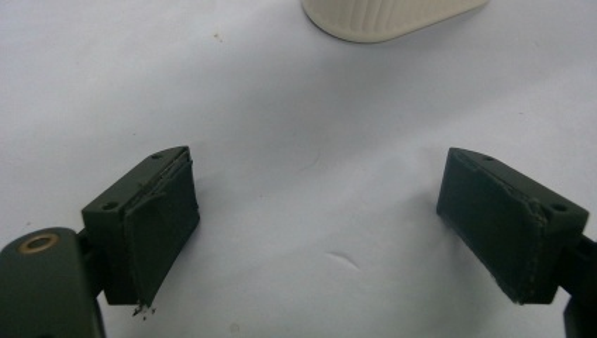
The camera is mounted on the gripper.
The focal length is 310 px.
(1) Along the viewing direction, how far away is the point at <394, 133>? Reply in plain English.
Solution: In this image, the depth of the point at <394, 133> is roughly 0.117 meters.
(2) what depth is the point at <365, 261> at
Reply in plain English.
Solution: As far as I can tell, the point at <365, 261> is 0.099 meters from the camera.
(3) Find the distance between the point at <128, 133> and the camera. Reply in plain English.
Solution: The range from the camera to the point at <128, 133> is 0.115 meters.
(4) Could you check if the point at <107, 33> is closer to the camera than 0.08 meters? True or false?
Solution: false
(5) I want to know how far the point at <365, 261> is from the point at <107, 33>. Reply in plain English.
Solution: The segment joining the point at <365, 261> and the point at <107, 33> has a length of 0.144 meters.
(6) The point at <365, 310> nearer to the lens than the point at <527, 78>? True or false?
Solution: true
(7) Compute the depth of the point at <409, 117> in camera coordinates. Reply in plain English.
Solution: The estimated depth of the point at <409, 117> from the camera is 0.120 meters.
